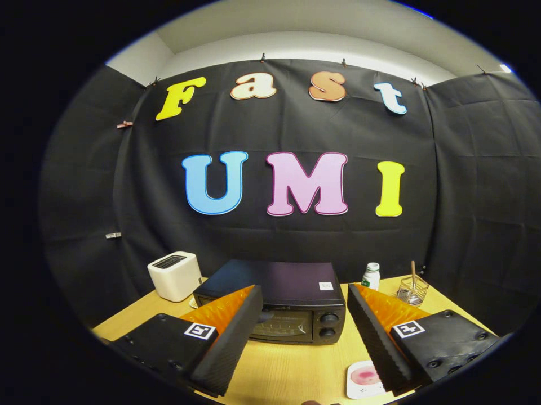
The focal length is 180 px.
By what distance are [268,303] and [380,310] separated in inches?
11.12

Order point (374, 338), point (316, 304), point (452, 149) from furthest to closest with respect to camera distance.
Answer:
point (452, 149) > point (316, 304) > point (374, 338)

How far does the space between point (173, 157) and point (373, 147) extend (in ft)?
3.318

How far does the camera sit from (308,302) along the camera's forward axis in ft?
0.978

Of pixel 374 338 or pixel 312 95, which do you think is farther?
pixel 312 95

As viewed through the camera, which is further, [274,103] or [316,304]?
[274,103]

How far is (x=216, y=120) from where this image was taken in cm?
82.3

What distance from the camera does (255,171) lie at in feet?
2.659

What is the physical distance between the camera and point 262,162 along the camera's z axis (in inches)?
31.88

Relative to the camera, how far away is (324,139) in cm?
79.0

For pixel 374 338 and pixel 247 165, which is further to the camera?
pixel 247 165

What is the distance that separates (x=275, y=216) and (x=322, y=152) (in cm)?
39.9

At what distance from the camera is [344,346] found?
290 millimetres

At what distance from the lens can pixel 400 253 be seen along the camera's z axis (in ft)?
2.518

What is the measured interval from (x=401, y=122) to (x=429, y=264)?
1010 millimetres

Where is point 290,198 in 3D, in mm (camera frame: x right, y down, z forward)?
(86, -19, 803)

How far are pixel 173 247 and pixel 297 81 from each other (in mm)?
1187

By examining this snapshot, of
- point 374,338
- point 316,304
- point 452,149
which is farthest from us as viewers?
point 452,149

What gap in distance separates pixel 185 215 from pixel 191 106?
2.233ft

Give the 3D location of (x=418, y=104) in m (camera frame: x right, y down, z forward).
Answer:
(0.909, -0.775, 0.745)

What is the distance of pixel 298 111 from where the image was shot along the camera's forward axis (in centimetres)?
79.6

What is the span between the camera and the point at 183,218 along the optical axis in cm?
83.5

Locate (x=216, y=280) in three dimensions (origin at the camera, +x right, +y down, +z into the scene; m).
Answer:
(-0.141, 0.215, 0.402)
